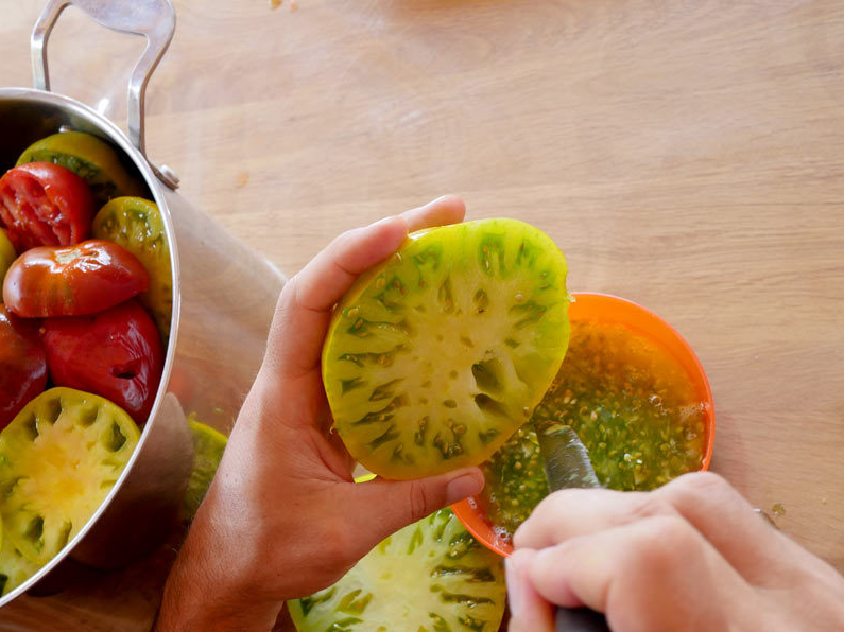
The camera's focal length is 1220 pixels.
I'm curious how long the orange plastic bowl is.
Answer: 0.135 m
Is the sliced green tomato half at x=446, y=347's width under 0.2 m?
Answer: yes
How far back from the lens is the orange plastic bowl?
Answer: 0.577 m
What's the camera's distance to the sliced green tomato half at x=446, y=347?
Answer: 0.503 m
